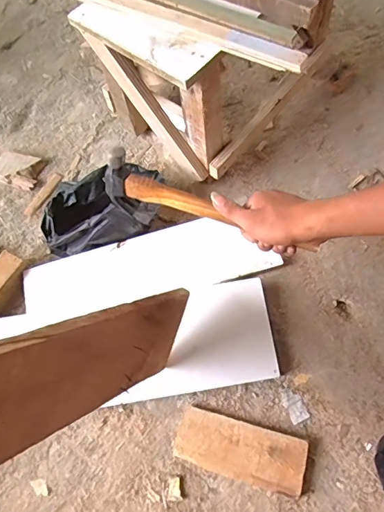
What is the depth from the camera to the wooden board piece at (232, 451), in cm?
57.8
